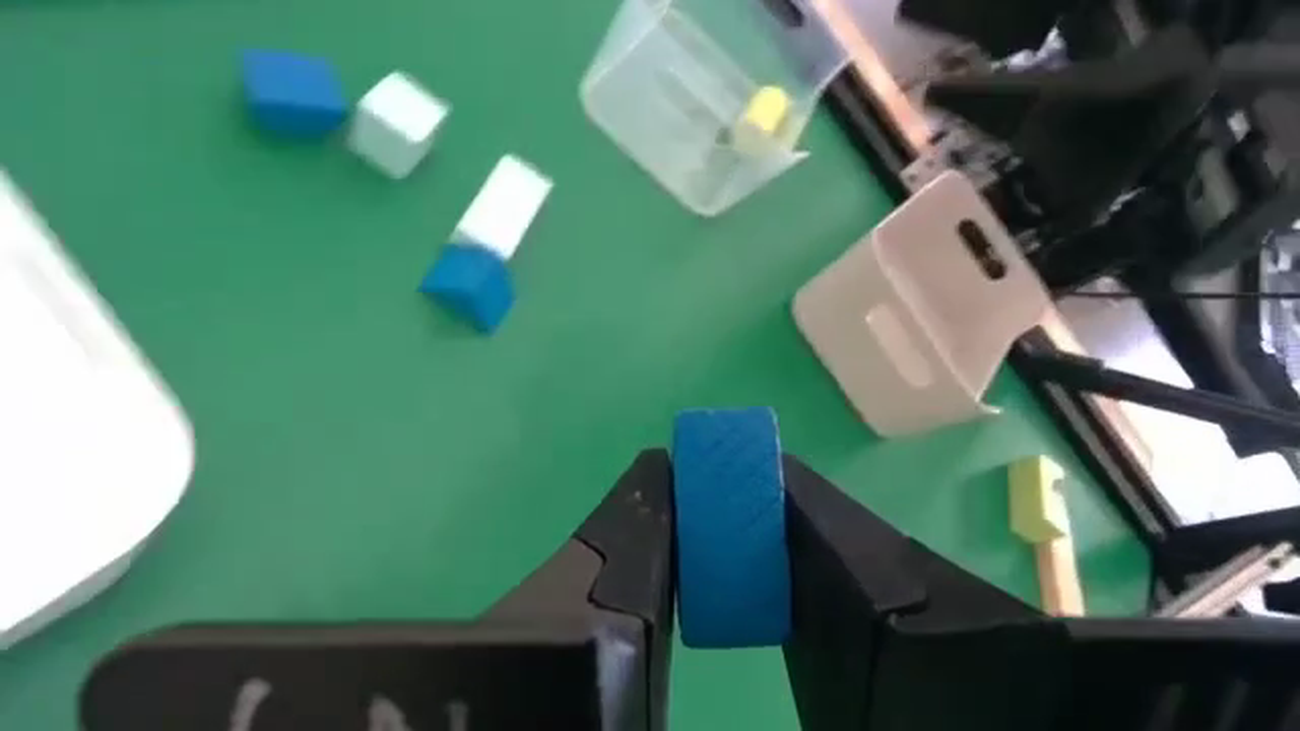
> Which way, leftward or rightward in the camera's view, must the yellow-green block at [1041, 516] be slid to knock into the blue block at [728, 484]?
[A] rightward
[B] leftward
[B]
> If the box drawn around the yellow-green block at [1041, 516] is expanded until it covers the blue block at [728, 484] too, which vertical edge of the box stays where it was, the left or right one?
[A] right
[B] left
[A]
